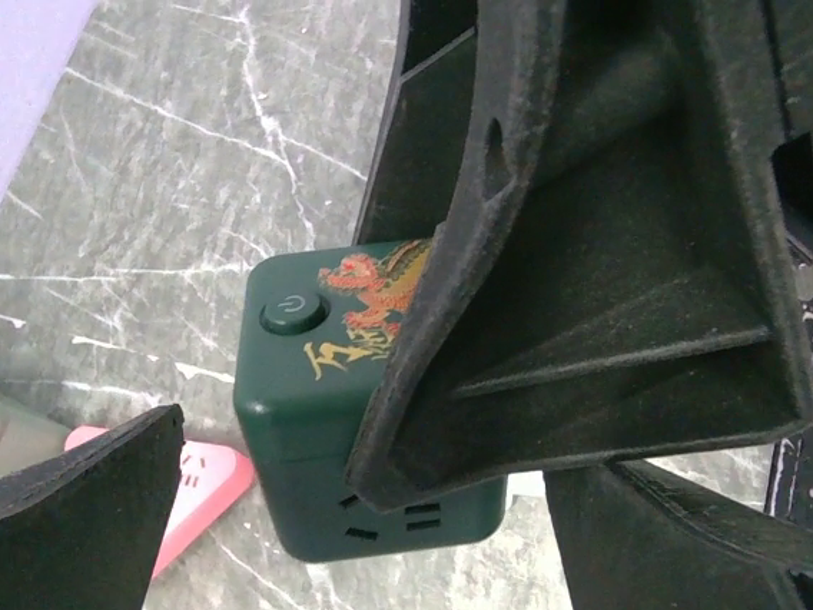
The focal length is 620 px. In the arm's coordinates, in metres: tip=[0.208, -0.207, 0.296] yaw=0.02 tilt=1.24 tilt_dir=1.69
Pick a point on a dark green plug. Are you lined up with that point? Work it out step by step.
Dark green plug: at (329, 297)
Where the gripper would land if it went straight down: (359, 419)
Offset right in the image ≈ -0.002 m
Offset up in the image ≈ 0.024 m
Image right, in the arm's axes = (cos(yaw), sin(yaw)) = (cos(0.02), sin(0.02)) = (1.000, 0.020)
Image up, in the arm's axes = (-sin(yaw), cos(yaw)) = (-0.020, 1.000)
Move = offset right · image right + offset up · image up = -0.002 · (1.000, 0.020) + 0.024 · (-0.020, 1.000) = (-0.002, 0.024) m
Target = tip + move = (0.208, -0.207) + (-0.002, 0.024) = (0.206, -0.183) m
Length of the move = √((-0.002)² + 0.024²) = 0.024 m
Lined up (within 0.02 m)? 0.024 ≥ 0.02, so no
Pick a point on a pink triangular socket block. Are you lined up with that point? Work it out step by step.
Pink triangular socket block: at (215, 468)
Where the gripper would land if it went straight down: (359, 419)
Offset right in the image ≈ -0.190 m
Offset up in the image ≈ 0.030 m (measured in the arm's xy plane; from this camera angle, the point appears below the landing spot)
Image right, in the arm's axes = (cos(yaw), sin(yaw)) = (cos(0.02), sin(0.02)) = (1.000, 0.020)
Image up, in the arm's axes = (-sin(yaw), cos(yaw)) = (-0.020, 1.000)
Move = offset right · image right + offset up · image up = -0.190 · (1.000, 0.020) + 0.030 · (-0.020, 1.000) = (-0.191, 0.026) m
Target = tip + move = (0.208, -0.207) + (-0.191, 0.026) = (0.017, -0.181) m
Length of the move = √((-0.191)² + 0.026²) = 0.193 m
Lined up (within 0.02 m)? 0.193 ≥ 0.02, so no
